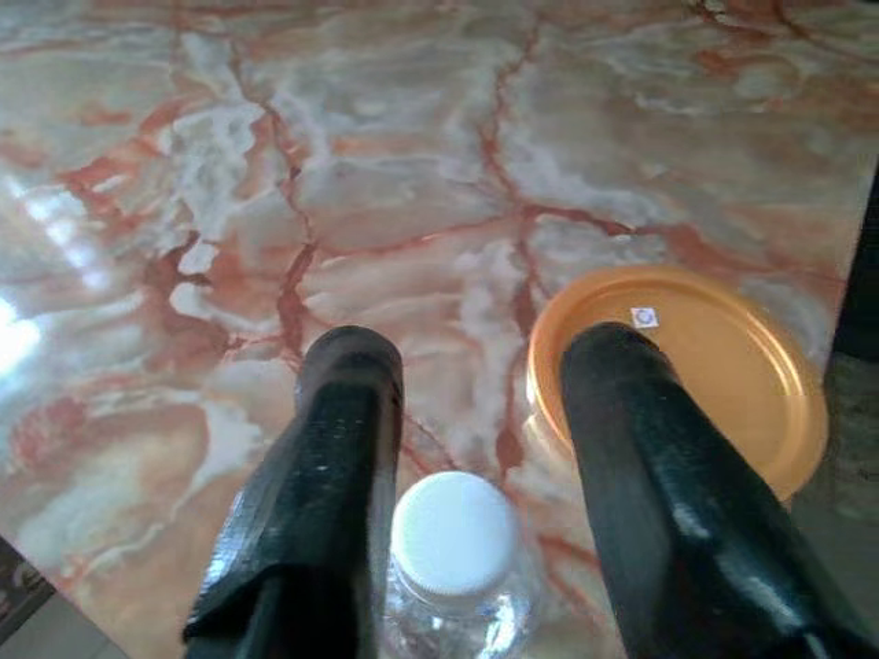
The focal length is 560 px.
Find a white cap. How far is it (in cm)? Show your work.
Pixel: (456, 529)
Edges: (454, 471), (454, 602)
Size in pixels = 602 − 471 = 131 px
Physical size ≈ 2.9 cm
Depth = focal length × physical size ÷ size in pixels = 560 × 2.9 ÷ 131 = 12.4 cm
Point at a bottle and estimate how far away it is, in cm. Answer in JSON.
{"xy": [464, 584], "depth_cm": 12.5}
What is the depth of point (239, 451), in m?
0.285
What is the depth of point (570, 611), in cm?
24.5
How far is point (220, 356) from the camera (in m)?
0.320
